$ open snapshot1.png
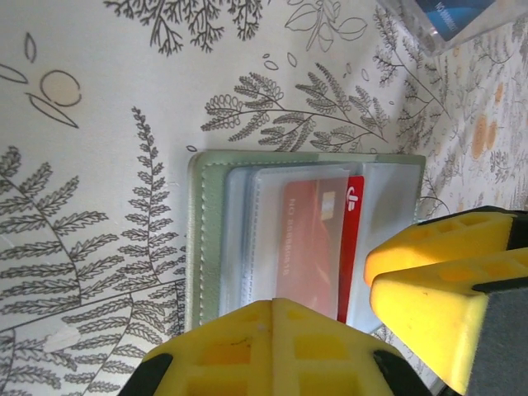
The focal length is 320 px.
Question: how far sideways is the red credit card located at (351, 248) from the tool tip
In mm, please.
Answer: right: 36 mm

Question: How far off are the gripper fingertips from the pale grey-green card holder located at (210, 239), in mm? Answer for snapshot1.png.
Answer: 29 mm

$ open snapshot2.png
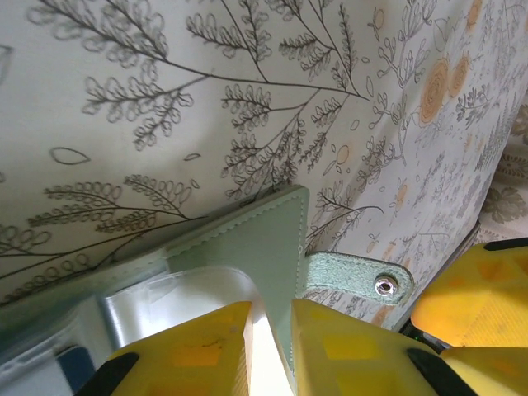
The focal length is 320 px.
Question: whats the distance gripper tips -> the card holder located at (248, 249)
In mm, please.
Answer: 24 mm

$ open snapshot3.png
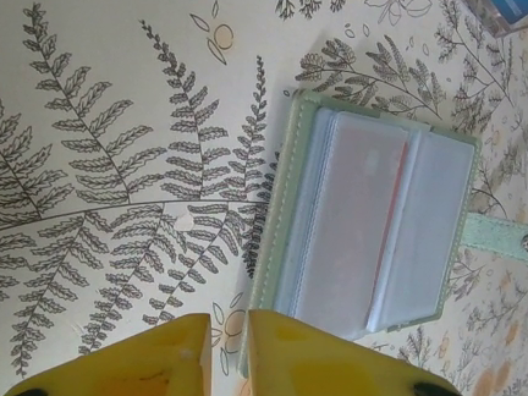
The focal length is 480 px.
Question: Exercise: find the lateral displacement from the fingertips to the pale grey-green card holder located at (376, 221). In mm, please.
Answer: right: 64 mm

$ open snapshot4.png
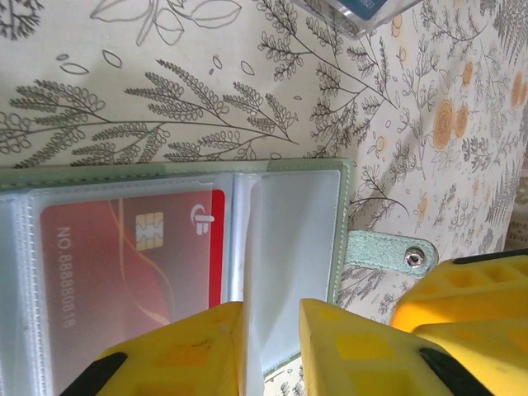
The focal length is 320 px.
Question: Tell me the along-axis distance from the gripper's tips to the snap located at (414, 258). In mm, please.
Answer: 74 mm

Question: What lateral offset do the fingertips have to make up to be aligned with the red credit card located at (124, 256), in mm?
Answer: left: 42 mm

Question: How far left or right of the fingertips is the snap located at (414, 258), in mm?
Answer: right: 78 mm

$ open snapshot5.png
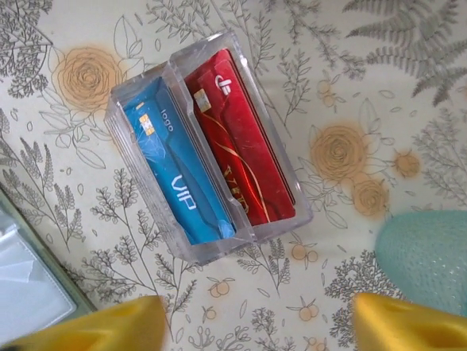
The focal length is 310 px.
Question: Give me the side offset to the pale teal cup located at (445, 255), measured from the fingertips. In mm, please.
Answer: right: 96 mm

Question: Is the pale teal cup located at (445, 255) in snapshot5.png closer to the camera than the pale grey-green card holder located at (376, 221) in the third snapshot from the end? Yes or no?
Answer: yes

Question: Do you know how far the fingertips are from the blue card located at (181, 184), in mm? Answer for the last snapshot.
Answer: 101 mm

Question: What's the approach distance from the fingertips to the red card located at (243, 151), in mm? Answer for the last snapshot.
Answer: 87 mm

